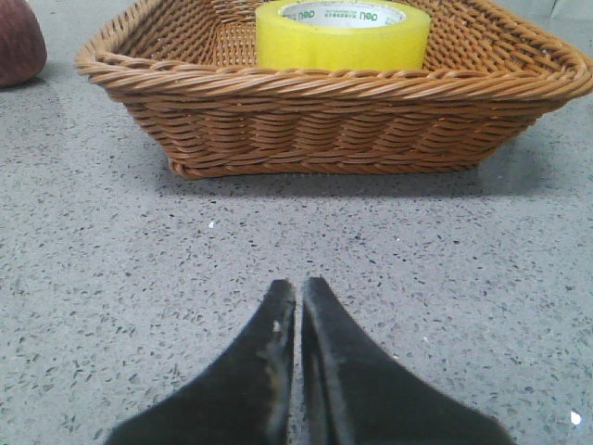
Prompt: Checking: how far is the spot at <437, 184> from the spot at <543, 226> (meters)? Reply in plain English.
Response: The estimated distance from the spot at <543, 226> to the spot at <437, 184> is 0.055 meters.

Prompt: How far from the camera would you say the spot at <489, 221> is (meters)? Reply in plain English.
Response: The spot at <489, 221> sits 0.224 meters from the camera.

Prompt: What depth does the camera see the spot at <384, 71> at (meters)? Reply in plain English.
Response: The camera sees the spot at <384, 71> at a depth of 0.196 meters.

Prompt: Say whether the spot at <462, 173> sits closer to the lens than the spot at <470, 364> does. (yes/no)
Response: No

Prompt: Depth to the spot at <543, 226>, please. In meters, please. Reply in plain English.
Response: Seen from the camera, the spot at <543, 226> lies at a depth of 0.222 meters.

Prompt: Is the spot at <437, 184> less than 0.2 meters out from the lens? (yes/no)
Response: No

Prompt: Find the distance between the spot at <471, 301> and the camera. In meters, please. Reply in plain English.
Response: The spot at <471, 301> is at a depth of 0.180 meters.

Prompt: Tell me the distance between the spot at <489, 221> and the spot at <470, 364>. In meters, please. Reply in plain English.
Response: distance from the spot at <489, 221> to the spot at <470, 364> is roughly 0.089 meters

